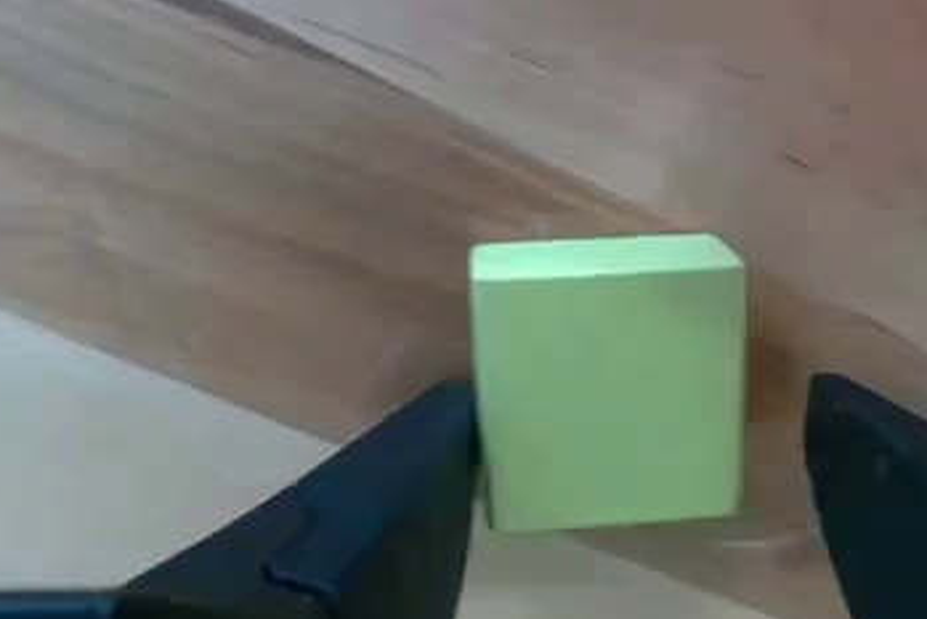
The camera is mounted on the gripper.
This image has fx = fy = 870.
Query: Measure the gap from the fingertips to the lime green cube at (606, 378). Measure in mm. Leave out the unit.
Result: 16
